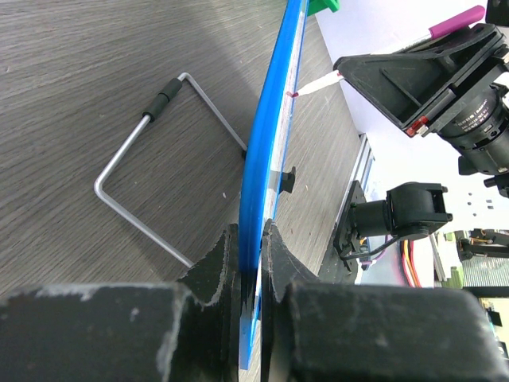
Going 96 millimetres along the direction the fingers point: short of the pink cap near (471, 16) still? Yep
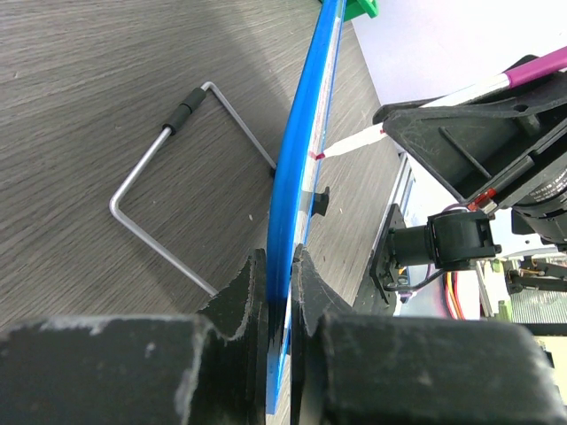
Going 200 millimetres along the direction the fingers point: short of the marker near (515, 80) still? Nope
